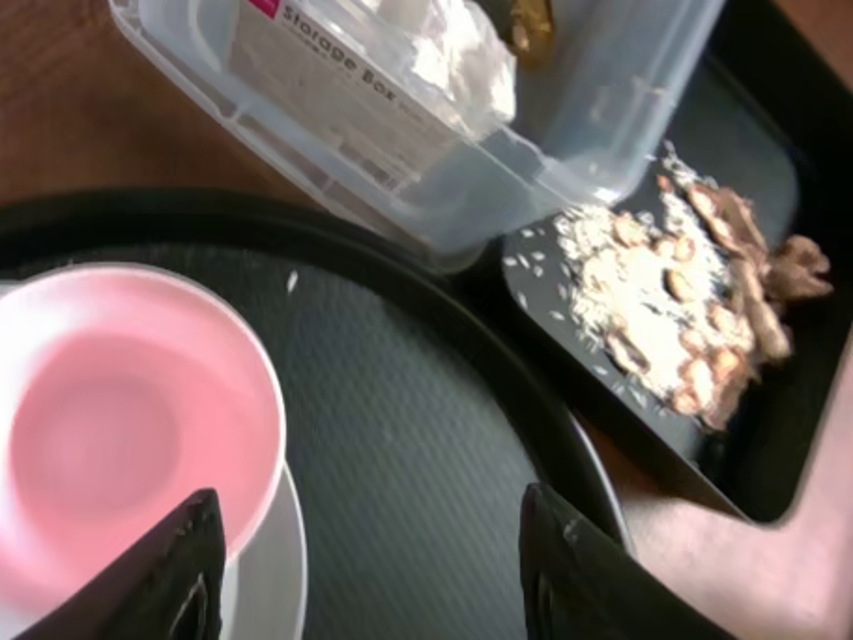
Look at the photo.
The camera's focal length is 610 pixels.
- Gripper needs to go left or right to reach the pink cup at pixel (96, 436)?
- For the pink cup at pixel (96, 436), it's left.
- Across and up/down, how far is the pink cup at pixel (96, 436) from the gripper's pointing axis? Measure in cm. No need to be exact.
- Shift 10 cm left and 6 cm down.
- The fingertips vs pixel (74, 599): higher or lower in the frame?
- In the frame, the fingertips appear higher than pixel (74, 599).
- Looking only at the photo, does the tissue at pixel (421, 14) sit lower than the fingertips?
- No.
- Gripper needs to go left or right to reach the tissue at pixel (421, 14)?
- For the tissue at pixel (421, 14), it's right.
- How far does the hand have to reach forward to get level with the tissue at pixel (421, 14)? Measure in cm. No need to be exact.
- 21 cm from the fingertips.
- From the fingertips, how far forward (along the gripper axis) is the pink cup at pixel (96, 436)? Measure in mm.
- I'd say 95 mm.
